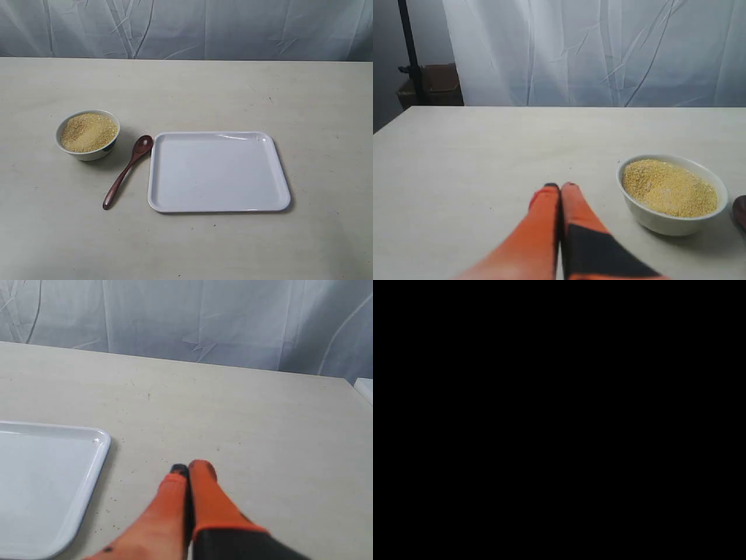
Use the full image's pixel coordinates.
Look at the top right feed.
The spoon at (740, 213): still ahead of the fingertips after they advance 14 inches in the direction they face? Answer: Nope
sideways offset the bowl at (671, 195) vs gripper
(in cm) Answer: 13.2 centimeters to the right
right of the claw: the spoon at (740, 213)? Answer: Yep
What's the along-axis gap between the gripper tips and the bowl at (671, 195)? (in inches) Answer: ~7.5 inches
